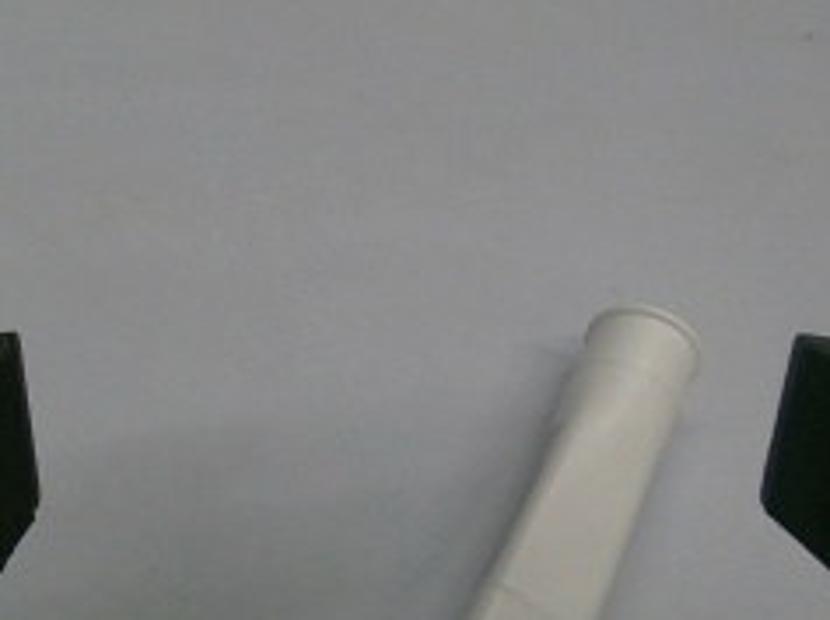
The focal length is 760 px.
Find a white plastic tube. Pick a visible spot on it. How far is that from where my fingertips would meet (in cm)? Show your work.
Where the fingertips would meet: pixel (418, 367), depth ≈ 11.2 cm
White plastic tube: pixel (534, 618), depth ≈ 13.2 cm
Ahead = object depth - fingertip depth = 13.2 - 11.2 = 2.0 cm
Right of the fingertips ≈ 2.2 cm
Down from the fingertips ≈ 4.4 cm
Total distance = √(ahead² + right² + down²) = √(2.0² + 2.2² + 4.4²) = 5.3 cm
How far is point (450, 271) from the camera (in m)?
0.209
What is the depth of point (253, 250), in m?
0.204
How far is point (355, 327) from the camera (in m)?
0.193
